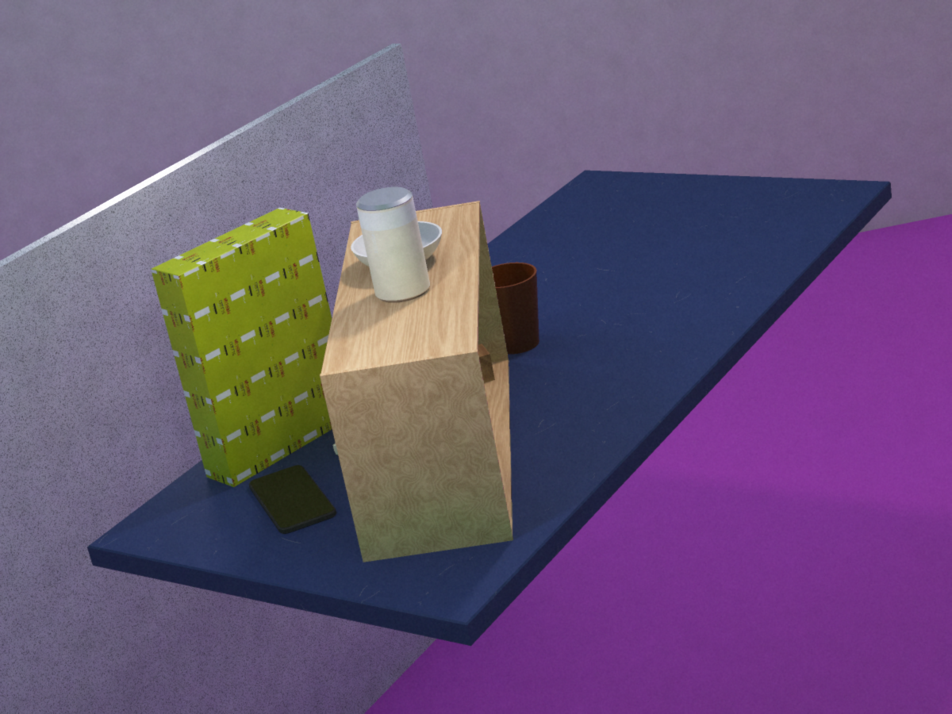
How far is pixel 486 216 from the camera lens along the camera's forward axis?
15.840ft

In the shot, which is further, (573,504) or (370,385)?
(573,504)

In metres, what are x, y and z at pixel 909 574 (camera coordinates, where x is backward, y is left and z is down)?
(-3.394, -0.831, 0.418)

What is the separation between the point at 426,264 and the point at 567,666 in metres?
1.368

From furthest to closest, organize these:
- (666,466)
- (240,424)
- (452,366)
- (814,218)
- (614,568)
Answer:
(666,466), (614,568), (814,218), (240,424), (452,366)

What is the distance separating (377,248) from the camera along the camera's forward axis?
2.036 metres

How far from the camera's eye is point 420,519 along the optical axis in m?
1.988

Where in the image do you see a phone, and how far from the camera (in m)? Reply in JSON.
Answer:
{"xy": [292, 499], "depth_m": 2.160}

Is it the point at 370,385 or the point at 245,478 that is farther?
the point at 245,478

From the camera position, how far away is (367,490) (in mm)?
1973

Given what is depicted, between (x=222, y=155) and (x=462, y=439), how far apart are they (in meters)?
1.046

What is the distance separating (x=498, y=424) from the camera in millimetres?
2251

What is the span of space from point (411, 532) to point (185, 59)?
111.68 inches

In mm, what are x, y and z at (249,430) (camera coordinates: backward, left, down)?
(-2234, 286, 93)

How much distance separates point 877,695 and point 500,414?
3.812ft

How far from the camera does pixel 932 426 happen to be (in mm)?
3897

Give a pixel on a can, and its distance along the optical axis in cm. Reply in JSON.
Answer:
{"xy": [393, 244], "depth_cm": 203.0}

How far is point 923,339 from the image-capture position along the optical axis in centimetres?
428.9

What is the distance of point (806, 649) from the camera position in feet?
10.612
